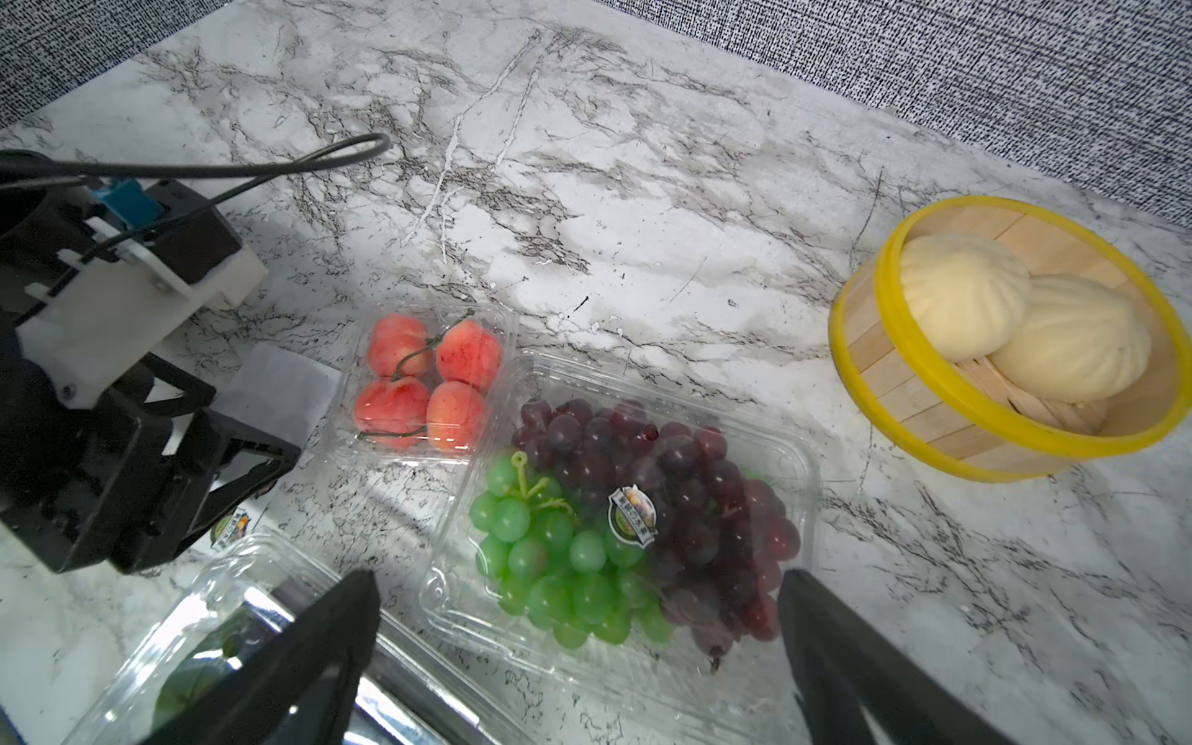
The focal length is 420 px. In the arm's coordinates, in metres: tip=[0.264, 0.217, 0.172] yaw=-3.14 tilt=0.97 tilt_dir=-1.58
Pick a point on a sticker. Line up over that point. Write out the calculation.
Sticker: pixel (631, 508)
Where the gripper would land: (579, 605)
Error right in the image ~ 0.022 m
Error up in the image ~ 0.037 m
Image right, in the arm's axes = (cos(yaw), sin(yaw)) = (cos(-3.14), sin(-3.14)) = (-1.000, -0.002)
Image up, in the arm's axes = (-sin(yaw), cos(yaw)) = (0.002, -1.000)
Move = error right * image right + error up * image up = 0.022 * (-1.000, -0.002) + 0.037 * (0.002, -1.000) = (-0.022, -0.037) m
New position = tip + move = (0.264, 0.217) + (-0.022, -0.037) = (0.242, 0.180) m
Length of the move = sqrt((-0.022)**2 + (-0.037)**2) = 0.043 m
Already lined up (within 0.02 m)? 0.043 >= 0.02, so no
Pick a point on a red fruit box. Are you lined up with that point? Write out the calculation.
Red fruit box: pixel (432, 352)
Where the gripper would land: (579, 605)
Error right in the image ~ -0.096 m
Error up in the image ~ 0.131 m
Image right, in the arm's axes = (cos(yaw), sin(yaw)) = (cos(-3.14), sin(-3.14)) = (-1.000, -0.002)
Image up, in the arm's axes = (-sin(yaw), cos(yaw)) = (0.002, -1.000)
Move = error right * image right + error up * image up = -0.096 * (-1.000, -0.002) + 0.131 * (0.002, -1.000) = (0.096, -0.131) m
New position = tip + move = (0.264, 0.217) + (0.096, -0.131) = (0.360, 0.086) m
Length of the move = sqrt(0.096**2 + (-0.131)**2) = 0.162 m
Lined up (within 0.02 m)? 0.162 >= 0.02, so no
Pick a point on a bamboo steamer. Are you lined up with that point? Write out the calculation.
Bamboo steamer: pixel (921, 401)
Where the gripper would land: (579, 605)
Error right in the image ~ 0.203 m
Error up in the image ~ 0.103 m
Image right, in the arm's axes = (cos(yaw), sin(yaw)) = (cos(-3.14), sin(-3.14)) = (-1.000, -0.002)
Image up, in the arm's axes = (-sin(yaw), cos(yaw)) = (0.002, -1.000)
Move = error right * image right + error up * image up = 0.203 * (-1.000, -0.002) + 0.103 * (0.002, -1.000) = (-0.203, -0.103) m
New position = tip + move = (0.264, 0.217) + (-0.203, -0.103) = (0.061, 0.114) m
Length of the move = sqrt((-0.203)**2 + (-0.103)**2) = 0.228 m
Lined up (within 0.02 m)? 0.228 >= 0.02, so no
